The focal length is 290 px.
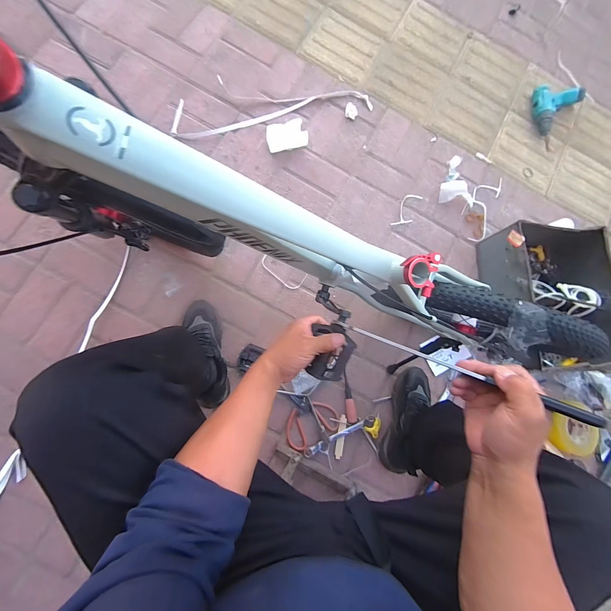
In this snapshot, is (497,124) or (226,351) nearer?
(226,351)

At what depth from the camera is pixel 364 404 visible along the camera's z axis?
0.832m

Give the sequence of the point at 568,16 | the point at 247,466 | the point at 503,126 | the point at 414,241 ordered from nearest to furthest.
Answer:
1. the point at 247,466
2. the point at 414,241
3. the point at 503,126
4. the point at 568,16

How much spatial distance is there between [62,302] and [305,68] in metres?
1.031

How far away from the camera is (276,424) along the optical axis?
0.793 m

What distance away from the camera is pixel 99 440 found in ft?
0.999

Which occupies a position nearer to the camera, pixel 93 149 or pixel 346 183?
pixel 93 149

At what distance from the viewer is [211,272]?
2.733 ft

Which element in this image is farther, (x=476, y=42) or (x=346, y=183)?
(x=476, y=42)

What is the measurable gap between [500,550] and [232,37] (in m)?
1.372

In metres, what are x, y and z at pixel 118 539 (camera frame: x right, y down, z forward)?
(-0.165, 0.206, 0.255)

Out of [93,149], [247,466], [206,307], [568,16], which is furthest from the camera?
[568,16]

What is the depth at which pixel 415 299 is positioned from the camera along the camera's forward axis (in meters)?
0.457

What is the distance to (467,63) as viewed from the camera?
1063 millimetres

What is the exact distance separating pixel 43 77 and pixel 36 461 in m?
0.346

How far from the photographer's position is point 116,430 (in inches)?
12.22

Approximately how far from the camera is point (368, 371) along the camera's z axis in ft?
2.792

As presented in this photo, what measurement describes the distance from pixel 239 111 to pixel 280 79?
0.187m

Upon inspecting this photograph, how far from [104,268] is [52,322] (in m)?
0.189

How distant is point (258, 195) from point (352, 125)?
0.830 meters

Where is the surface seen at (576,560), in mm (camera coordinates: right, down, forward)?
(341, 321, 364)

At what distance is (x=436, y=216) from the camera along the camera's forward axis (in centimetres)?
94.1

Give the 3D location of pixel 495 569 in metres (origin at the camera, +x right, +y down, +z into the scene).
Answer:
(0.197, 0.275, 0.300)
